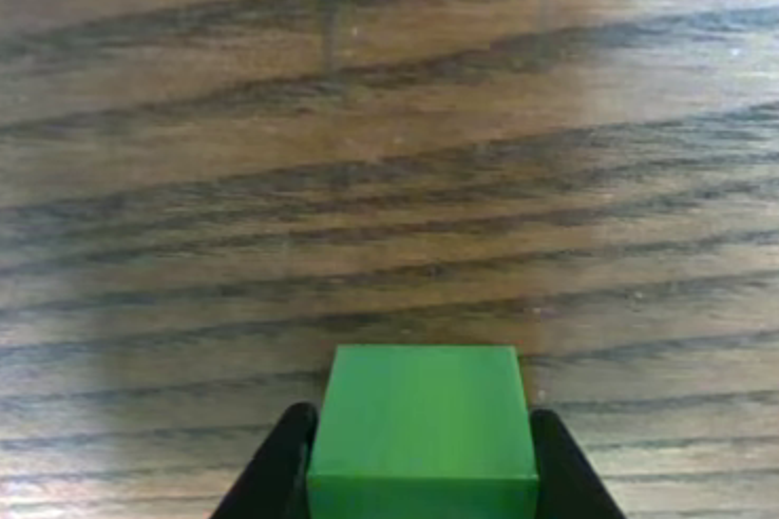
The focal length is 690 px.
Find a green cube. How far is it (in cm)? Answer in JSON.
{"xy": [425, 482], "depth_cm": 7.7}
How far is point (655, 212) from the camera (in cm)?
9.1
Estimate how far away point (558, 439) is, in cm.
8.9
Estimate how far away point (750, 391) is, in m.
0.10
